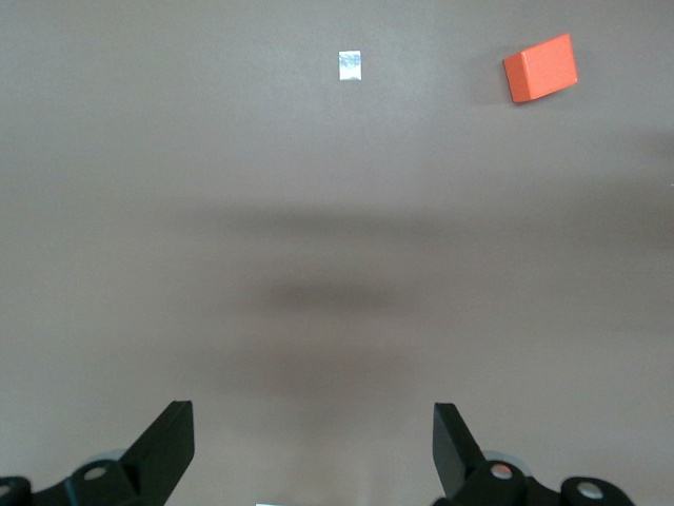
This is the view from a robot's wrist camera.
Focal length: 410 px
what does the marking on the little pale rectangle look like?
it has a patchy light blue and white pattern.

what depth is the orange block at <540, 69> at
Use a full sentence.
From the lens, the orange block at <540, 69> is about 41.0 cm away.

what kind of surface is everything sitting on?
it's a plain, smooth grey surface with some soft shadows on it.

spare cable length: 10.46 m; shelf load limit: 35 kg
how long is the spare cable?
the spare cable is 10.46 m long.

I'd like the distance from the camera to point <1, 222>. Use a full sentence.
The camera is separated from point <1, 222> by 51.0 cm.

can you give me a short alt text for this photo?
a view past two black gripper fingers towards a bright block and a small pale rectangle on a grey surface.

